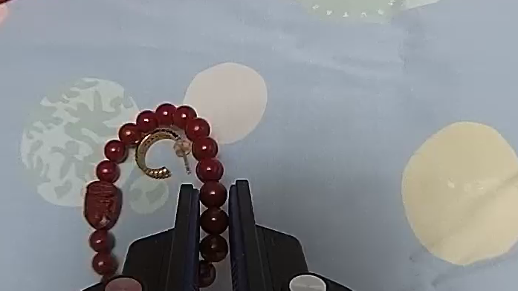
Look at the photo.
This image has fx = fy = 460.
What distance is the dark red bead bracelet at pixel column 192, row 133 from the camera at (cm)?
14.9 centimetres
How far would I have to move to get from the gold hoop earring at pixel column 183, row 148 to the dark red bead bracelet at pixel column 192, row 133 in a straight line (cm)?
0.8 centimetres
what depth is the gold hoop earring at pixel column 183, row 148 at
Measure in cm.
15.3 centimetres
